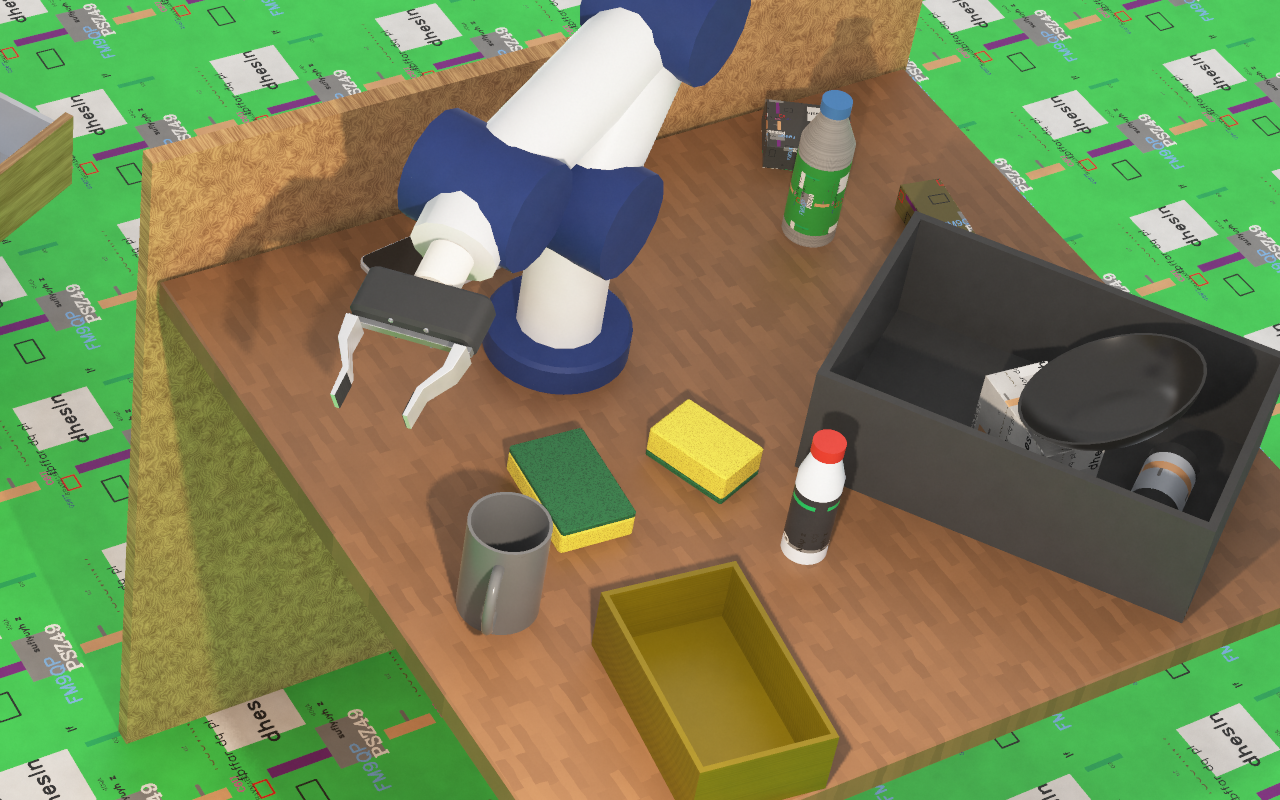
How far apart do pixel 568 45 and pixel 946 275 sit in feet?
1.56

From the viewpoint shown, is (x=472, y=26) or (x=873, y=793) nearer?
(x=873, y=793)

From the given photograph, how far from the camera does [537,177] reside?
9.554 ft

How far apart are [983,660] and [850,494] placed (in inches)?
8.62

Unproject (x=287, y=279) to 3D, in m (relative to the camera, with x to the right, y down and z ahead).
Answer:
(-0.334, -0.114, 3.191)

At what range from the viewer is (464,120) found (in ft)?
9.69

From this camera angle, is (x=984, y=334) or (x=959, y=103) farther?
(x=959, y=103)

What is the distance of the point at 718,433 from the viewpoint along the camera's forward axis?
3.07 metres

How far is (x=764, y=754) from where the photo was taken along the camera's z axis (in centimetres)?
276.3

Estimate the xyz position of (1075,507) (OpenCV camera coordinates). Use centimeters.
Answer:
(38.7, 9.6, 299.3)

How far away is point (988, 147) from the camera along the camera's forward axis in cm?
457.2

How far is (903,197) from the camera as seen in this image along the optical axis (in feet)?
11.03

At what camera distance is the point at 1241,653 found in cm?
395.9

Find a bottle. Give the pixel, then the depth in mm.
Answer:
[815, 499], 2958 mm

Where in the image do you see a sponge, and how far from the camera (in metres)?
[572, 489], 3.003 metres

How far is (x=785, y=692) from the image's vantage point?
2858mm

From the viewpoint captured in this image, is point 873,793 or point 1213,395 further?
point 873,793

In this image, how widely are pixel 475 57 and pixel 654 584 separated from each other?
5.927ft

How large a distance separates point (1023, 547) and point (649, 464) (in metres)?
0.35
